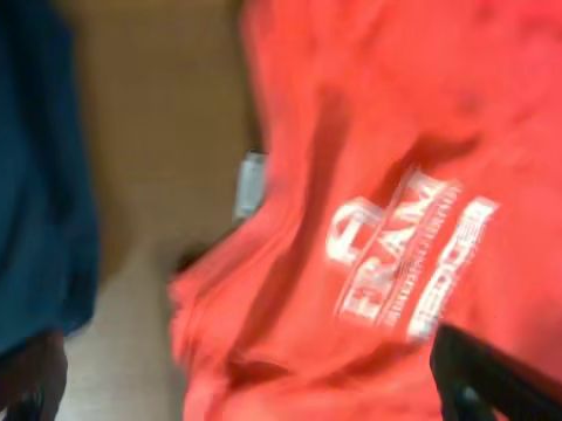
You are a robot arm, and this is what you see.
[request] dist the spot at (401, 110) to the spot at (377, 308)? In millimeters, please.
[reply] 123
[request] How far does the spot at (377, 308) lie from the point of view of this shot? In millimeters, please.
[reply] 249
[request] Measure the straight-line distance from the spot at (357, 386) to the spot at (192, 136). In millimeters, please.
[reply] 199
[request] How far into the scene is the spot at (357, 386), counting from the camera? In millimeters, please.
[reply] 263
[request] How far off is the spot at (401, 110) from whoever took this picture? In millimeters, please.
[reply] 219
[request] How far does the spot at (470, 308) lie from the point of view of this shot? In millimeters, please.
[reply] 258
[request] Taking depth into account, what's the distance between the spot at (212, 138) and the spot at (478, 198)? In millimeters, please.
[reply] 163
